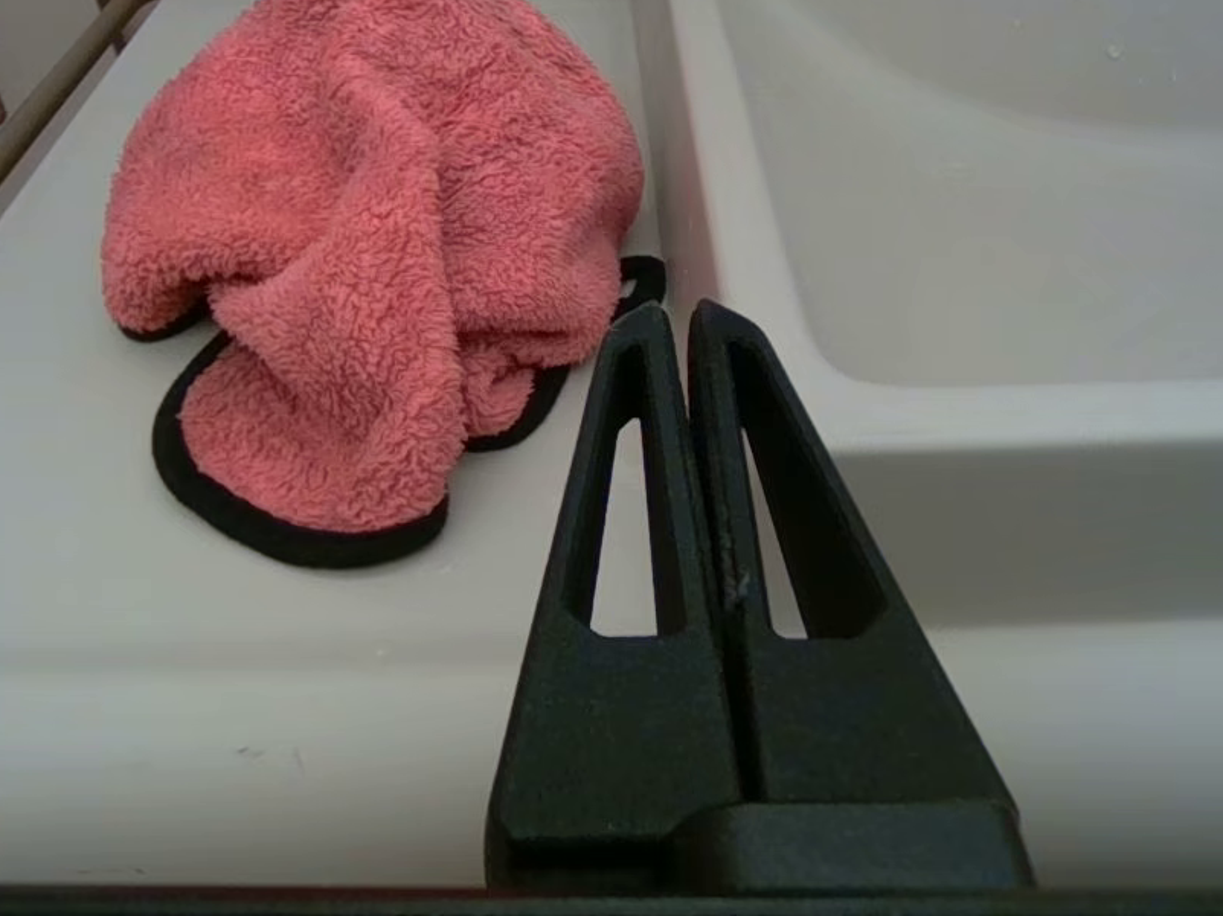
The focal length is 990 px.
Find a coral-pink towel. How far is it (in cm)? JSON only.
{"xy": [377, 189], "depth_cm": 21.4}
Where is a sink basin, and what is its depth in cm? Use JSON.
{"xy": [1013, 83], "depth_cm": 46.6}
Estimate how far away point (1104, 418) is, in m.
0.173
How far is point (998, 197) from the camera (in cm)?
43.0
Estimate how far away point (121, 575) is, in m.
0.218
